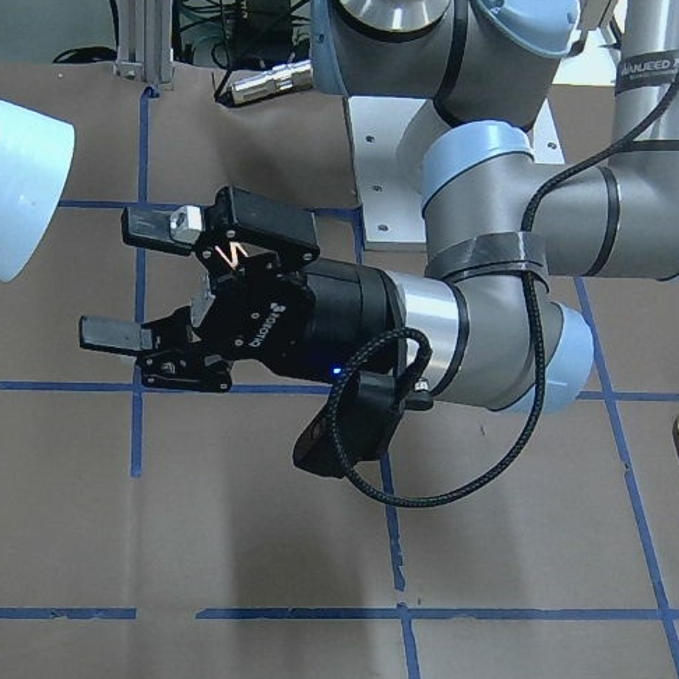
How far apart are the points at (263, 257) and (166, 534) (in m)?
0.392
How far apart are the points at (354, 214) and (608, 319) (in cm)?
29.7
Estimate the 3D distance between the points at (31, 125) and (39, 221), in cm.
4.5
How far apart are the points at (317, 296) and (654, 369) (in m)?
0.603
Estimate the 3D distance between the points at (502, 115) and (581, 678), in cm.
56.9
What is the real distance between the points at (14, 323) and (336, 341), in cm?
51.8
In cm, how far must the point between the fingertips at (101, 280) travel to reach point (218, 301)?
6.8
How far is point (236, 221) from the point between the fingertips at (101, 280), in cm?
9.1
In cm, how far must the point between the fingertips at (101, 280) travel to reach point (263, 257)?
9.3
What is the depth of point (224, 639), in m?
0.844
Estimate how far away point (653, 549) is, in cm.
90.5
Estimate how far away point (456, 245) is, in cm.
63.6
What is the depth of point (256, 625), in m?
0.850
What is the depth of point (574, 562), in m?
0.899
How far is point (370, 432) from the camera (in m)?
0.544
